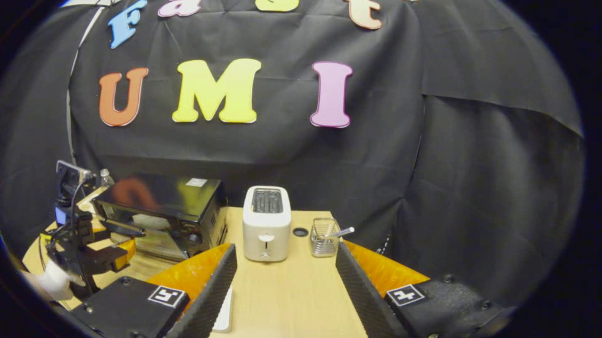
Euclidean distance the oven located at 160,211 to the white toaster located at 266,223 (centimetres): 24.4
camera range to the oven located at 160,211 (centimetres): 34.9
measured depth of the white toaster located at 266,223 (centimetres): 44.2
